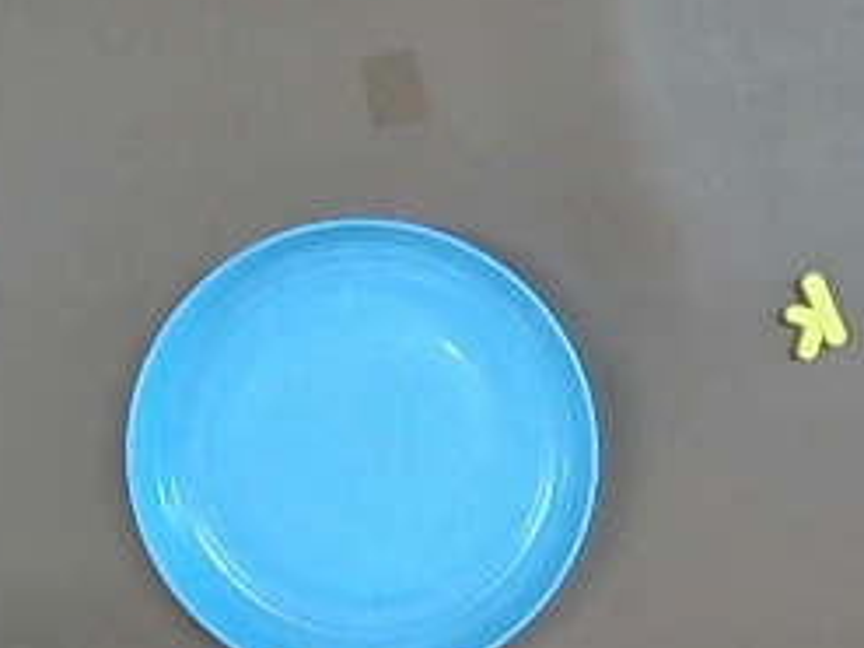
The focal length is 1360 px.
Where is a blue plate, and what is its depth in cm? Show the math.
Pixel: (362, 439)
Opposite edges: (127, 455), (596, 455)
Apparent span = 596 − 127 = 469 px
Physical span ≈ 19.7 cm
Distance = focal length × physical span ÷ apparent span = 1360 × 19.7 ÷ 469 = 57.1 cm
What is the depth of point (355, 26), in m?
0.574
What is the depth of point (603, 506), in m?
0.597
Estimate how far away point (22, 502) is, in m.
0.593
